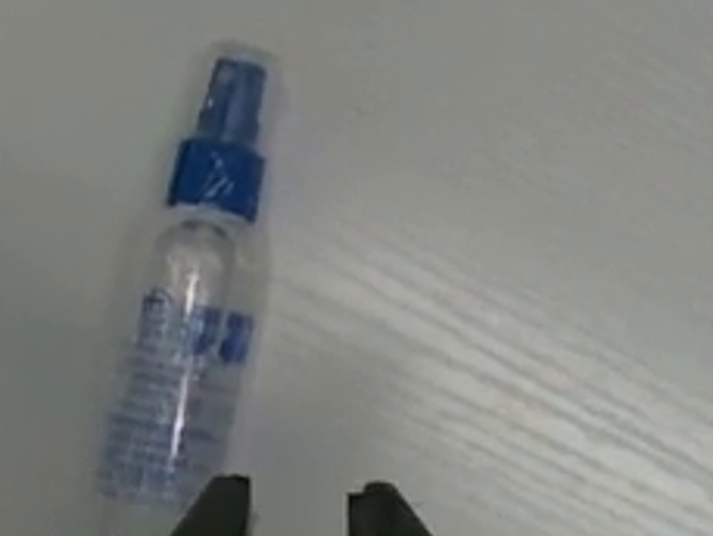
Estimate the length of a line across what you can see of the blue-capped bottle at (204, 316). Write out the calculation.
True size: about 3.1 cm
Edge pixels: (135, 299), (256, 330)
Apparent size = sqrt((256 - 135)^2 + (330 - 299)^2) = 125 px
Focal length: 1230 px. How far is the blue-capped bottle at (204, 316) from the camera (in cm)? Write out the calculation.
Distance from the camera = focal length * true size / apparent size = 1230 * 3.1 / 125 = 30.5 cm
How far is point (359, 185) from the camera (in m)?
0.315
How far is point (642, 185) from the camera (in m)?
0.314
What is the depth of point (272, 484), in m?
0.312
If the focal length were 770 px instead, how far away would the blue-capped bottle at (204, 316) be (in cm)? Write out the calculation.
Distance from the camera = focal length * true size / apparent size = 770 * 3.1 / 125 = 19.1 cm
